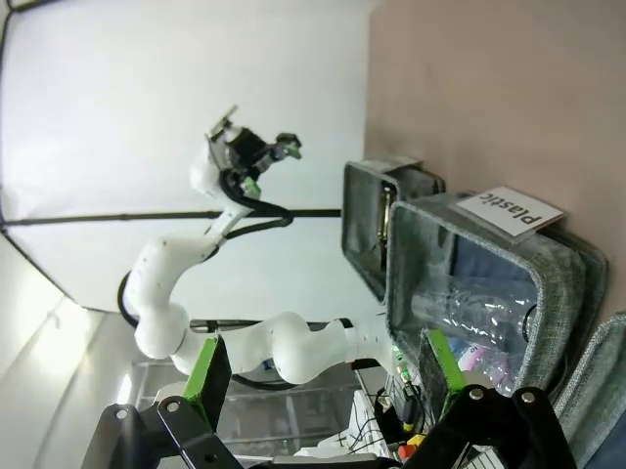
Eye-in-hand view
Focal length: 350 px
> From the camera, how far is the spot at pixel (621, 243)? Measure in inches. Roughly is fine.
9 inches, roughly.
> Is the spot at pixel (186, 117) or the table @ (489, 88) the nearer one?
It's the table @ (489, 88).
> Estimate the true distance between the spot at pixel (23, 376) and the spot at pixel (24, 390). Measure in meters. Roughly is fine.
It comes to 0.08 meters.
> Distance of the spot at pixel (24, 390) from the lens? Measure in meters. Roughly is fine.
The spot at pixel (24, 390) sits about 1.49 meters away.
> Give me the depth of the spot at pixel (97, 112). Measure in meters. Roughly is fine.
That's 0.99 meters.
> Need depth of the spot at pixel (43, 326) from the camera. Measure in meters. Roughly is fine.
Looks like 1.86 meters.
